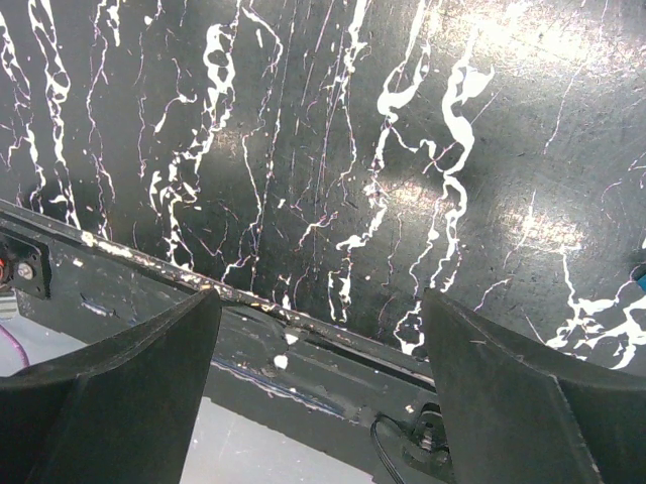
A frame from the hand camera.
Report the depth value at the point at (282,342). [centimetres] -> 35.7 cm
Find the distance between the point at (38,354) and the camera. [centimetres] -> 49.2 cm
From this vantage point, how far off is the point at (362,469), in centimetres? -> 37.5 cm
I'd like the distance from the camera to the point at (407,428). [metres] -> 0.342 m
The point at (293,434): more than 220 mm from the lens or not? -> Yep
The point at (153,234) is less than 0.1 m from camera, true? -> Nope
